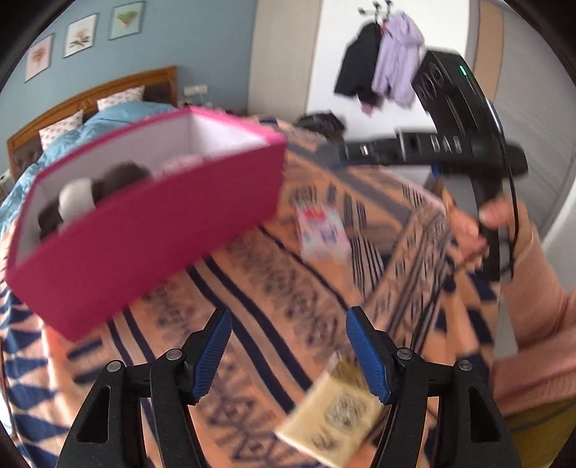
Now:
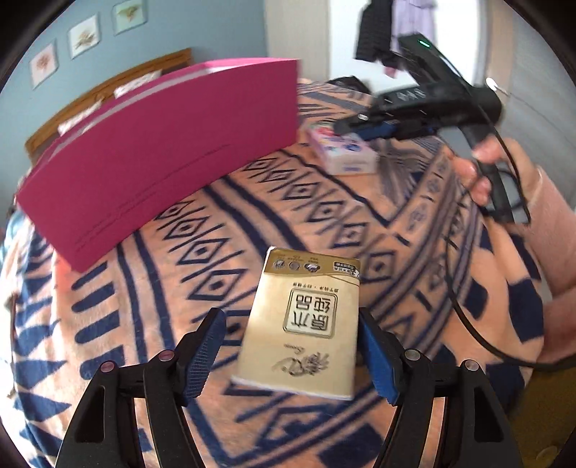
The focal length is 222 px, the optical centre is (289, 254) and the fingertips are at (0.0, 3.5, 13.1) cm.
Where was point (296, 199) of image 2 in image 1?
[274, 289]
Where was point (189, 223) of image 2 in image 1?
[177, 308]
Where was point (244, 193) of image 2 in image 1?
[227, 281]
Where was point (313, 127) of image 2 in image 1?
[293, 203]
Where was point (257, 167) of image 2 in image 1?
[238, 249]
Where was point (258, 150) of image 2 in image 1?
[239, 228]
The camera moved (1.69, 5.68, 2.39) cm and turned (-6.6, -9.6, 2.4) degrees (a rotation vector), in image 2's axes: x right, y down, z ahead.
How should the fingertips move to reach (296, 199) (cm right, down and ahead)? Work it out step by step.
Same point in image 1: (274, 289)
Lens distortion: small
With the camera's turn undone = (274, 289) rotated by (6.6, 9.6, -2.4) degrees = (312, 263)
Disparity in y = 263 − 199 = 64 px
Pixels from centre = 263 − 254 = 9 px
Depth = (focal length × move down − pixels from centre × move ahead) ÷ disparity = (222 × 5.68 − 9 × 2.39) ÷ 64 = (1260.96 − 21.51) ÷ 64 = 1239.45 ÷ 64 = 19.4 cm
Right of the camera = (x − centre x) × depth ÷ focal length = (296 − 289) × 19.4 ÷ 222 = 0.6 cm
Down from the camera = (y − centre y) × depth ÷ focal length = (199 − 254) × 19.4 ÷ 222 = -4.8 cm
Offset = (right, down, depth) − fingertips = (0.6, -4.8, 19.4) − (0.0, 3.5, 13.1) = (0.6, -8.3, 6.3) cm
Between the fingers? no
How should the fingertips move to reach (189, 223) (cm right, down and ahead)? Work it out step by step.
Same point in image 1: (177, 308)
Lens distortion: too large to triangulate
Estimated depth ≈ 17.2 cm
Right of the camera ≈ -8.4 cm
Down from the camera ≈ -2.6 cm
Offset = (right, down, depth) − fingertips = (-8.4, -2.6, 17.2) − (0.0, 3.5, 13.1) = (-8.4, -6.1, 4.1) cm
Between the fingers? no
